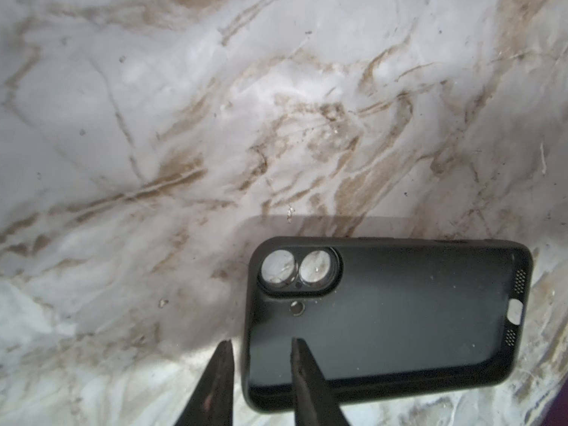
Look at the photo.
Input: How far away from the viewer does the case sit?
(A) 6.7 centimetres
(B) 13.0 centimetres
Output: B
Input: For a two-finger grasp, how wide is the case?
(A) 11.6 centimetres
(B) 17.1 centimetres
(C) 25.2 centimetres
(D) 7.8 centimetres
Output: D
